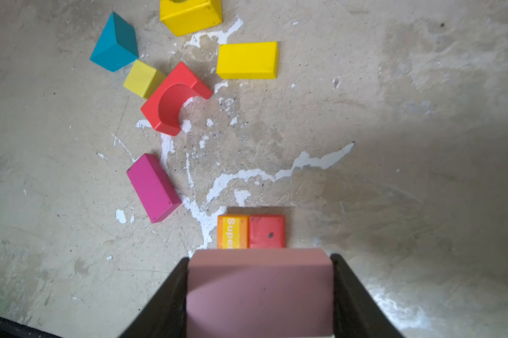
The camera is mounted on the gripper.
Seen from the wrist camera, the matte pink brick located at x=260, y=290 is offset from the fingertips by 0.2 cm right.
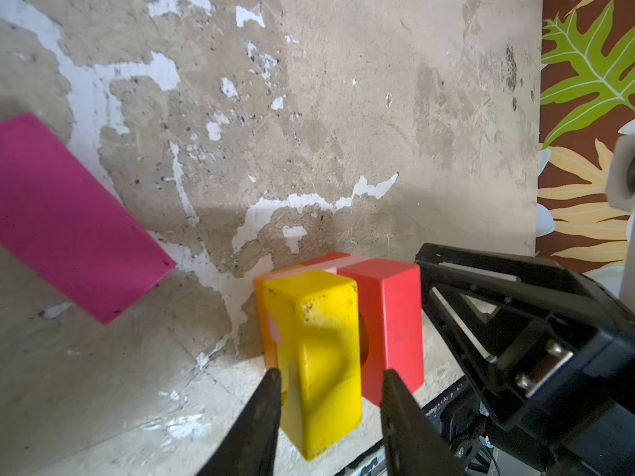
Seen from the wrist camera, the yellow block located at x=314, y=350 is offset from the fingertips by 0.5 cm left.
